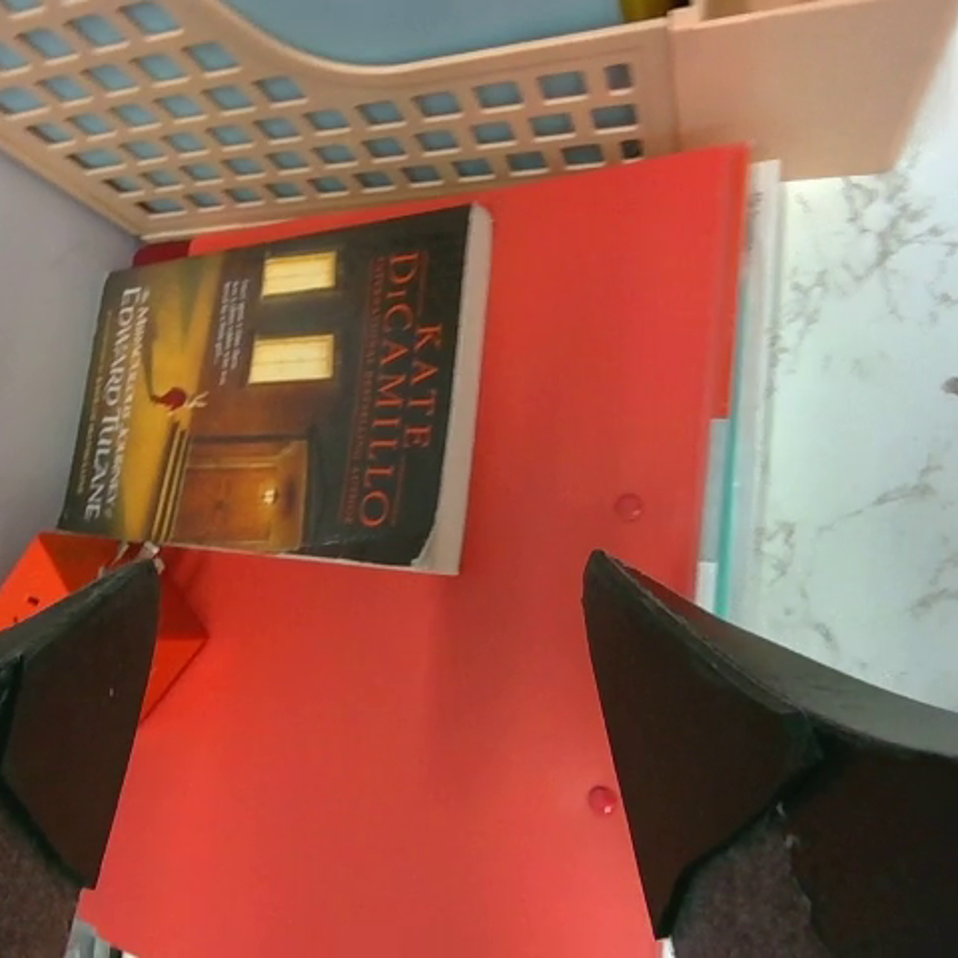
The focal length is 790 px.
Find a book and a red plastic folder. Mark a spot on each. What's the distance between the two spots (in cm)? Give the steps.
Book: pixel (282, 390), depth ≈ 30.3 cm
Red plastic folder: pixel (362, 779), depth ≈ 27.4 cm
Difference across the image ≈ 14.3 cm
Depth difference = 30.3 - 27.4 = 2.9 cm
Straight-line distance = √(difference across the image² + depth difference²) = √(14.3² + 2.9²) = 14.6 cm
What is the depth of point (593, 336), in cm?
25.2
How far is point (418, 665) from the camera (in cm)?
26.9
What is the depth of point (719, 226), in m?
0.235
